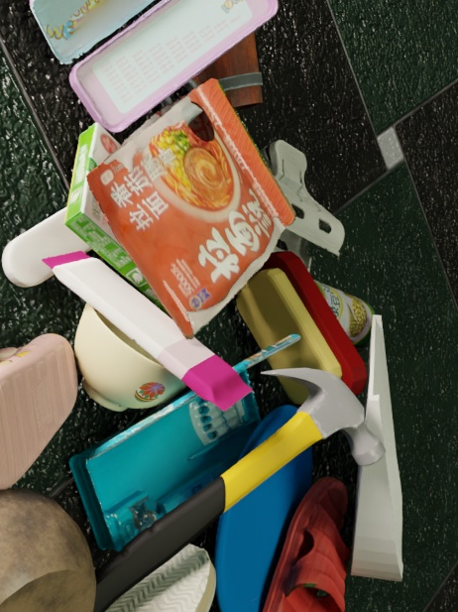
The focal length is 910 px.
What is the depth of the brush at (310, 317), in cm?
91.7
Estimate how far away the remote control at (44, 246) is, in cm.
80.7
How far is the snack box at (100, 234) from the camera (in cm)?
83.1
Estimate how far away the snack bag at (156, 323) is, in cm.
75.8
